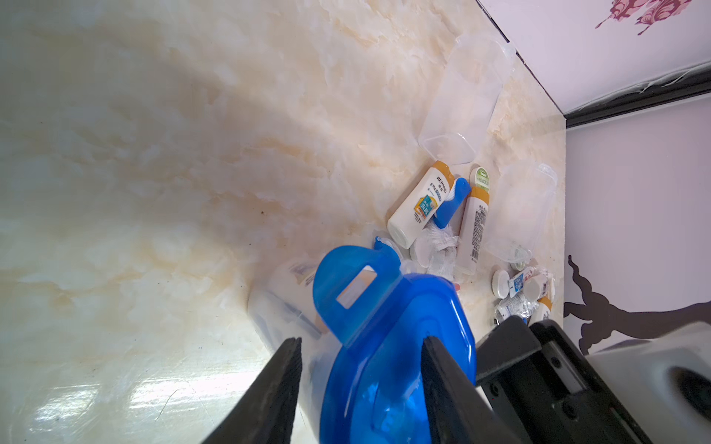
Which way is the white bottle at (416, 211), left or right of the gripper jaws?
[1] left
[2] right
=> 2
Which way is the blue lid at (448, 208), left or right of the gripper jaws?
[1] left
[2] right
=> 2
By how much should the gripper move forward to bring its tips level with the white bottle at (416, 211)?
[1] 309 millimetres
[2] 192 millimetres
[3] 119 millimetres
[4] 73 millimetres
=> 2
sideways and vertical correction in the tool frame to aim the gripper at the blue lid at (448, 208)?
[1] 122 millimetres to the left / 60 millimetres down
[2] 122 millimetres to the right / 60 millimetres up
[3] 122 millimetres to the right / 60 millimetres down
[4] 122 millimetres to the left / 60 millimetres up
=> 3
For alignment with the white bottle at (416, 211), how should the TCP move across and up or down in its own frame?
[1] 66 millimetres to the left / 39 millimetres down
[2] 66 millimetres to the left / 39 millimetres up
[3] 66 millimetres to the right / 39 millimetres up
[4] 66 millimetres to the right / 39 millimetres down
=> 4
